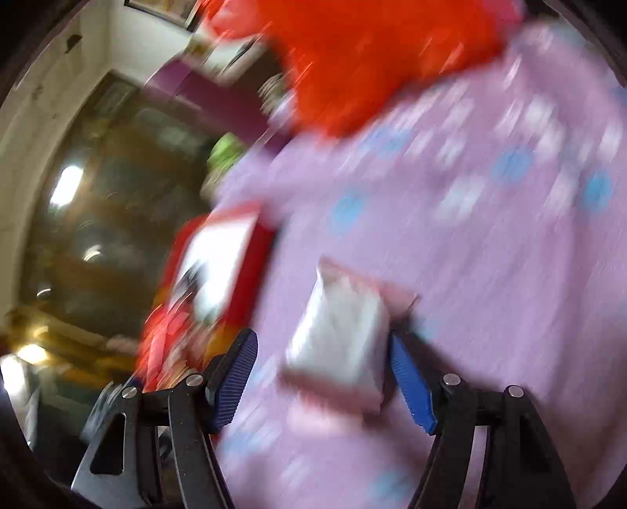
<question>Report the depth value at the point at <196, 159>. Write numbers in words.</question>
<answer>Two hundred sixty-three centimetres.</answer>
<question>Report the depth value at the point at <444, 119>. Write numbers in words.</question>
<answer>Fourteen centimetres.</answer>
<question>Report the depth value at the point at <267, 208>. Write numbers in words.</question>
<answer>Twenty-six centimetres.</answer>
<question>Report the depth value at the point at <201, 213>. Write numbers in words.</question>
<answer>Two hundred eighty-five centimetres.</answer>
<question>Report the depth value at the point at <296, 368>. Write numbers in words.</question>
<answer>Eleven centimetres.</answer>
